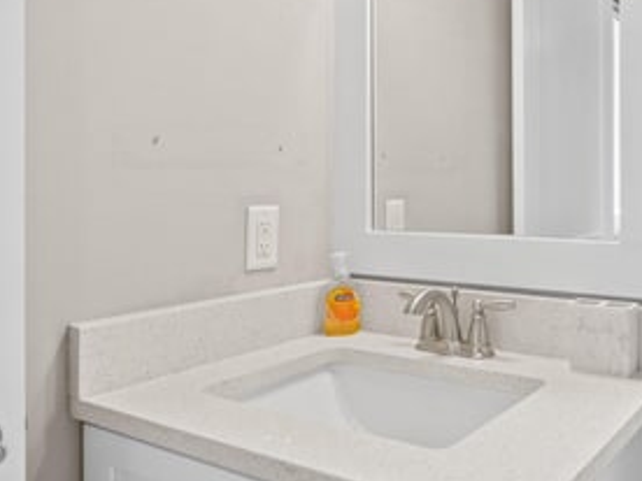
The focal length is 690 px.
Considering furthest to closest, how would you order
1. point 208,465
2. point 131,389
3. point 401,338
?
point 401,338, point 131,389, point 208,465

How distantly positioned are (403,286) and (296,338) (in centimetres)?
24

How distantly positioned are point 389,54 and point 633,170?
0.58 meters

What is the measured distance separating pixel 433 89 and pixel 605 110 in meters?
0.38

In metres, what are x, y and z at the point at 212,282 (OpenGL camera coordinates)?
(-0.18, -0.07, -1.31)

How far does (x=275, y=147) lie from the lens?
140 cm

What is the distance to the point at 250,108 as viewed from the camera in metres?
1.35

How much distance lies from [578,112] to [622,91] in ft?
0.32

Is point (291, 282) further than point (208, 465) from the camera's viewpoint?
Yes

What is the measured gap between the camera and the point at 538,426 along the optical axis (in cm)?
89

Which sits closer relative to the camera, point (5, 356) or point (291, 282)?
point (5, 356)

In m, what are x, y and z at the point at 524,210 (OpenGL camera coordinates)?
(0.38, 0.06, -1.24)

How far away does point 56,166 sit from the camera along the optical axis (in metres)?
1.12

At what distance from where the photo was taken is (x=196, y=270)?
129cm

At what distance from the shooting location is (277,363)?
4.17 ft

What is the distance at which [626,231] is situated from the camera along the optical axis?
3.55 ft

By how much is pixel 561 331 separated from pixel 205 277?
64 centimetres

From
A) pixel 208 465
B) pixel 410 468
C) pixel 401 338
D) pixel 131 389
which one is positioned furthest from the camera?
pixel 401 338

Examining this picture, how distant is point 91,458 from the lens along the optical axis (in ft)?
3.82

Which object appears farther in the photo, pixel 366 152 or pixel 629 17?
pixel 366 152

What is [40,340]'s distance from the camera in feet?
3.69

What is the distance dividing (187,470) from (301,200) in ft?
2.00

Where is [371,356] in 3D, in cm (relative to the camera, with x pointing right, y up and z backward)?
(10, -21, -131)
